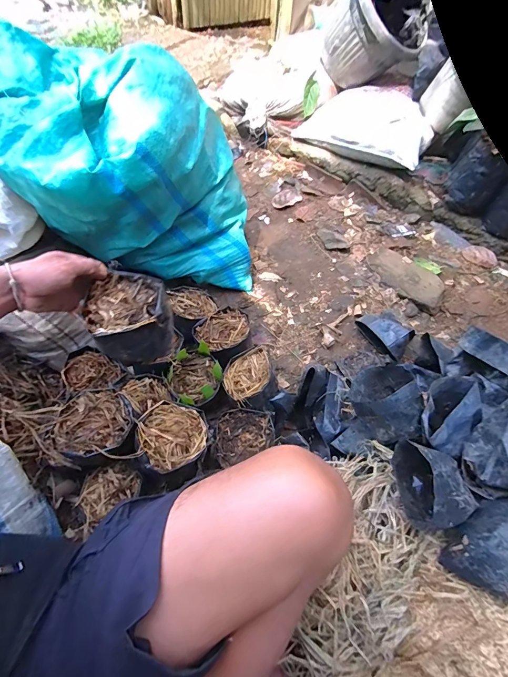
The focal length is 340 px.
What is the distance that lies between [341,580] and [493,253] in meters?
1.101

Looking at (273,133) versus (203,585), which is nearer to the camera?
(203,585)

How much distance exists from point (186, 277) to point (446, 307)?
756 mm

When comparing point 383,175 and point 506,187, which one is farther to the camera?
point 383,175

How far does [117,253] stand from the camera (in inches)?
28.56

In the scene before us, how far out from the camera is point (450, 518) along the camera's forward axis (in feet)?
1.515

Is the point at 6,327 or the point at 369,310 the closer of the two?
the point at 6,327

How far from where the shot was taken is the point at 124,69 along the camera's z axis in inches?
22.86

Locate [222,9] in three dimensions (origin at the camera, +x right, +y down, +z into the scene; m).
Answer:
(-0.192, -1.992, 2.047)

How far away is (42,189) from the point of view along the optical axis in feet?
1.772

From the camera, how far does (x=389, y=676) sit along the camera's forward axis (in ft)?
1.551

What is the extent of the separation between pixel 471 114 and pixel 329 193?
0.456 m

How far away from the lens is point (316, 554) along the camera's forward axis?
0.967 feet

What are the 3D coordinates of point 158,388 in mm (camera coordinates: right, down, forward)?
(-191, 99, 676)

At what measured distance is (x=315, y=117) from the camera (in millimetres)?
1235

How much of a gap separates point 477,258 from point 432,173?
1.162ft

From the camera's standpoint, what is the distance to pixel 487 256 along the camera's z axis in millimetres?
1101

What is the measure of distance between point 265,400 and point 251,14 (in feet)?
8.587

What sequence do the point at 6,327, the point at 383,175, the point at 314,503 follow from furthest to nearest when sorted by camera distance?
the point at 383,175 > the point at 6,327 > the point at 314,503

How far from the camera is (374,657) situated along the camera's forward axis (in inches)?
16.81

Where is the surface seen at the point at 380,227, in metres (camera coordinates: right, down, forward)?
(0.433, -0.381, 1.160)

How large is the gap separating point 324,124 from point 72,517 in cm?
138.6

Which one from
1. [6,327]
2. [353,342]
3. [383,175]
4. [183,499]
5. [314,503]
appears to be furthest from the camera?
[383,175]
